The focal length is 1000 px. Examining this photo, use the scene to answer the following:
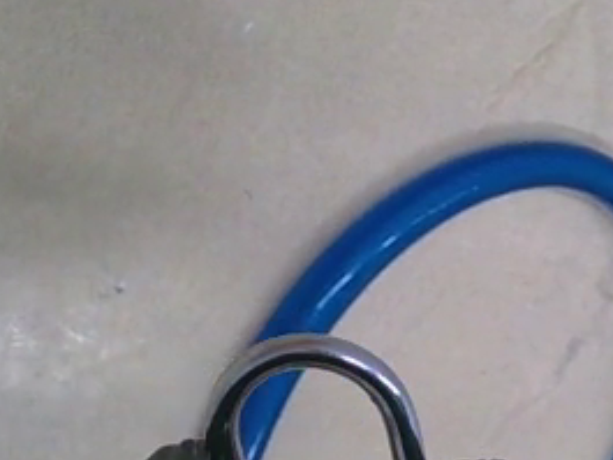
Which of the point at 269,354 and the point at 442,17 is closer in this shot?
the point at 269,354

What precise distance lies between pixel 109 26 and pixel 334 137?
0.187ft

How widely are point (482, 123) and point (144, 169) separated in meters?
0.088

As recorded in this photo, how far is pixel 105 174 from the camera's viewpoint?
0.198m

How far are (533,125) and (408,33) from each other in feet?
0.164

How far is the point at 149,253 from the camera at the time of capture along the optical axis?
0.683 feet

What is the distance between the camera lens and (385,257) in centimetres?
23.0

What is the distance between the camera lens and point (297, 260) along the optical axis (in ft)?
0.750

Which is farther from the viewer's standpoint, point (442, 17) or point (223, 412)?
point (442, 17)

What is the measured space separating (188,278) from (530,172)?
0.297 ft

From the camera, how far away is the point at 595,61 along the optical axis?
0.259 meters

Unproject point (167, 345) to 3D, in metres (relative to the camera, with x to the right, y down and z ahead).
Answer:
(-0.030, 0.025, 0.218)

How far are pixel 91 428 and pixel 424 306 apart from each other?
90 millimetres

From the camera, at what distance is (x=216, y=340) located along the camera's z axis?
0.225 metres

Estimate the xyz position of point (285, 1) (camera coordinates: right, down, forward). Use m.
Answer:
(-0.004, -0.046, 0.206)

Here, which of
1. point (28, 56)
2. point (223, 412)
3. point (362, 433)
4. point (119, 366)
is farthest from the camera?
point (362, 433)

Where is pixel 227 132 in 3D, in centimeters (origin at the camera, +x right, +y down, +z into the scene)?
(-1.6, -2.0, 20.9)

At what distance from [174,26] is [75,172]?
33 mm

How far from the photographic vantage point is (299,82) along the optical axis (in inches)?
8.42

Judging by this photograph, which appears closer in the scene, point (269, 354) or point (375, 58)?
point (269, 354)

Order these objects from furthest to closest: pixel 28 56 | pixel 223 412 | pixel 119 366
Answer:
pixel 119 366, pixel 28 56, pixel 223 412

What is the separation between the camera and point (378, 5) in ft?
0.715

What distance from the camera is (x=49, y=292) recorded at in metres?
0.199
